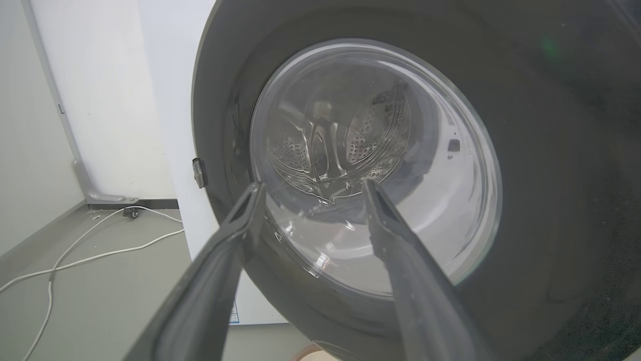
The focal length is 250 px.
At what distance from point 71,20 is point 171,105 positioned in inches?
33.05

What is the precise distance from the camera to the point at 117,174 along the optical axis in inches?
40.50

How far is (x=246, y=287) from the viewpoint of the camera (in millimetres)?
536

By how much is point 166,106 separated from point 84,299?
0.717 metres

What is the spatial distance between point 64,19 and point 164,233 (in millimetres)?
819

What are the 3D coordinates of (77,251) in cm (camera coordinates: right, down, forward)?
(-86.7, 28.3, 85.6)

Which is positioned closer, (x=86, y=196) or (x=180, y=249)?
(x=180, y=249)

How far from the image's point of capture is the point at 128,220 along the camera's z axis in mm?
1032

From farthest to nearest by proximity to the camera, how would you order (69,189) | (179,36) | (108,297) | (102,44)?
(69,189)
(102,44)
(108,297)
(179,36)

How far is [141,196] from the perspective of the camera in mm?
1080

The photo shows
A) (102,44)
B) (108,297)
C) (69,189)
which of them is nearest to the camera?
(108,297)

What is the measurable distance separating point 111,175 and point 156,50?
96.2 cm

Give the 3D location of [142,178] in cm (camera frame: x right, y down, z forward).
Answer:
(-74.9, 2.2, 104.2)

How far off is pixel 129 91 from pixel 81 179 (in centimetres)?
45.6

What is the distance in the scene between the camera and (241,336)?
597mm

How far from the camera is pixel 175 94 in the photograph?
36.9 centimetres

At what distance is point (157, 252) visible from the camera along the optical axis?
0.866 metres

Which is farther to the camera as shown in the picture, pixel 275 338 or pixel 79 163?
pixel 79 163

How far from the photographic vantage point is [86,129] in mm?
940

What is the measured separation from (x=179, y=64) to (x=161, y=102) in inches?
2.57

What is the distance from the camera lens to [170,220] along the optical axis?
1038 mm

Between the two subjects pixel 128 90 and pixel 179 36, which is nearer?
pixel 179 36

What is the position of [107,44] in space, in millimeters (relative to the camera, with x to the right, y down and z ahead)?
(-727, -446, 823)
